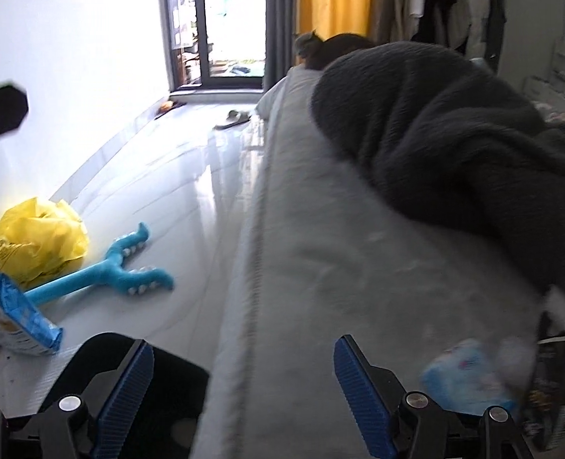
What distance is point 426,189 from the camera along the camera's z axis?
294 mm

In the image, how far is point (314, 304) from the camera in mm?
227

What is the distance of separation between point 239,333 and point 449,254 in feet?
0.76

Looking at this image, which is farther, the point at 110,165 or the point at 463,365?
the point at 110,165

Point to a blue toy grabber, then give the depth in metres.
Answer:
(109, 277), 0.737 metres

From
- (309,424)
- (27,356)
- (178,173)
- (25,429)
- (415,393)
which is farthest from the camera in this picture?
(178,173)

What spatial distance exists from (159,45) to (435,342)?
230.9cm

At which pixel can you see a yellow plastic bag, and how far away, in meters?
(40, 237), 0.702 meters

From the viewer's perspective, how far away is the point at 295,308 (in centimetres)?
22.6

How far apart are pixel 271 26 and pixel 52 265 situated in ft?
5.49

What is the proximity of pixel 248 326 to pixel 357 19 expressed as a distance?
6.347 feet

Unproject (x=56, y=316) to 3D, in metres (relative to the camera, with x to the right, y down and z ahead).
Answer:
(-0.623, 0.233, 0.656)

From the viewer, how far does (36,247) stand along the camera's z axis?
686mm

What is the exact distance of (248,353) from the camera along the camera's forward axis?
0.658 feet

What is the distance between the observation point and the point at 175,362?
0.34 m

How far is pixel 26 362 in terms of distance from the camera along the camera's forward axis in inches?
20.86

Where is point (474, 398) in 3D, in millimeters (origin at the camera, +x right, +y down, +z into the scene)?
(127, 101, 144)

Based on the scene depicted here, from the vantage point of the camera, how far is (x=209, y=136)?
61.03 inches

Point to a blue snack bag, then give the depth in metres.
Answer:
(0, 317), 0.419 metres

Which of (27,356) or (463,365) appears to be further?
(27,356)
